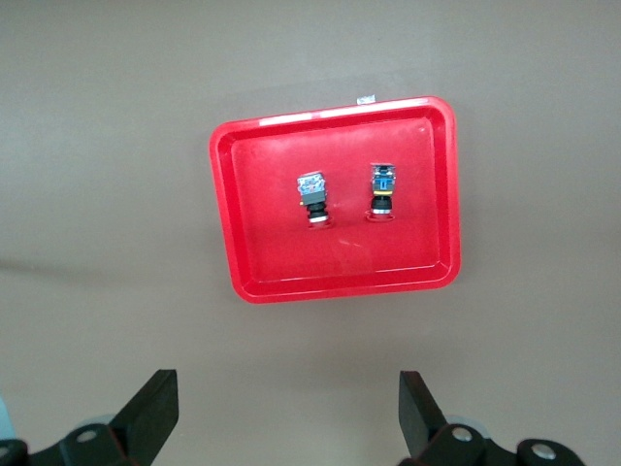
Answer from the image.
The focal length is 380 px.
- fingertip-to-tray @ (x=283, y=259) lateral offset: 3.6 cm left
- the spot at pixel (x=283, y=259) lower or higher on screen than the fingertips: higher
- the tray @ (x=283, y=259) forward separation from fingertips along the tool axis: 41.3 cm
